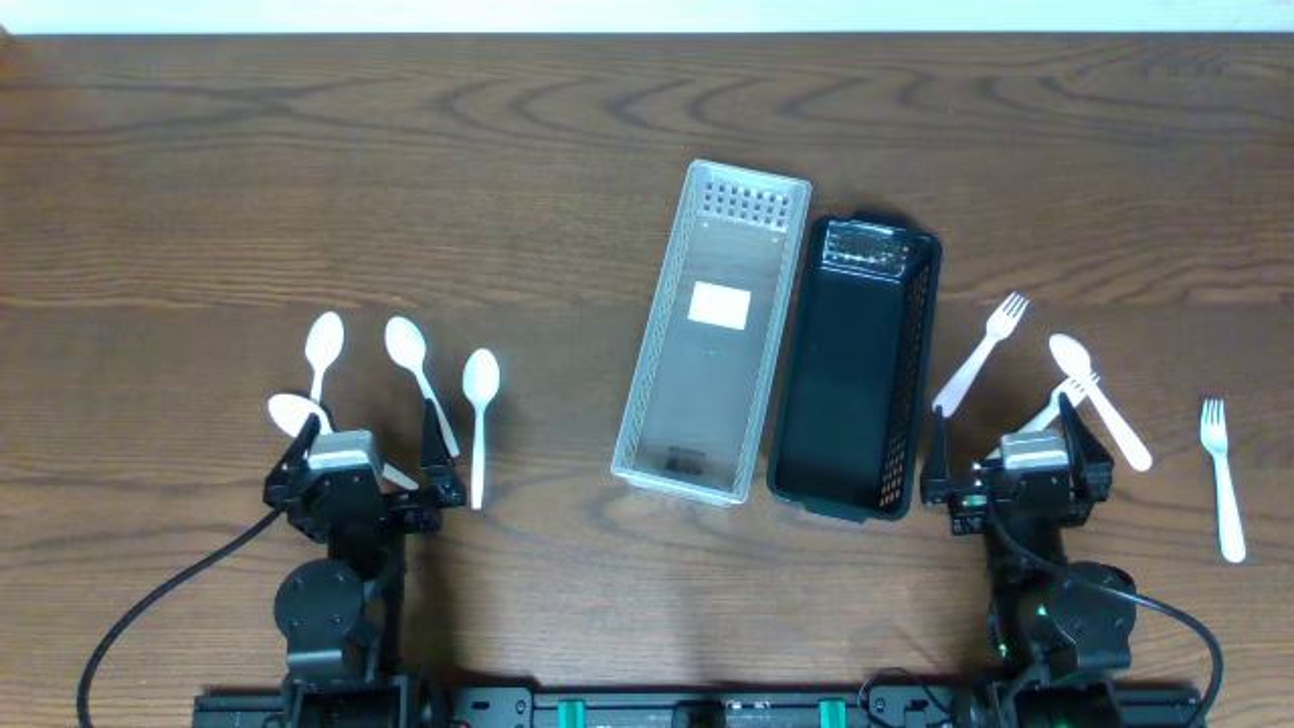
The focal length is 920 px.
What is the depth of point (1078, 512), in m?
0.696
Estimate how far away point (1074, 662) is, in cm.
58.5
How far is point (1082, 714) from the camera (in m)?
0.631
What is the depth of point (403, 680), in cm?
64.2
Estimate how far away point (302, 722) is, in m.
0.624
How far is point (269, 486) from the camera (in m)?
0.693
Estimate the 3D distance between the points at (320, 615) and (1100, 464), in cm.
55.8
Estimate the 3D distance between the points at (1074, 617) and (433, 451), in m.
0.463
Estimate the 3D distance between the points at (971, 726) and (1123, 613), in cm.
17.3
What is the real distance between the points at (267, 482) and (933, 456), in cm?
51.3
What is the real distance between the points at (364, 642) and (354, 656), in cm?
1.6
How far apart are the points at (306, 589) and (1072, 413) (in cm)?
57.7
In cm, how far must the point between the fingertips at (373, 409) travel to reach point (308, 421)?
5.1
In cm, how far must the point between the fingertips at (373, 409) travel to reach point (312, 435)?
5.2
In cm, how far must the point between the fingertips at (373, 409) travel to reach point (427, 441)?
7.1
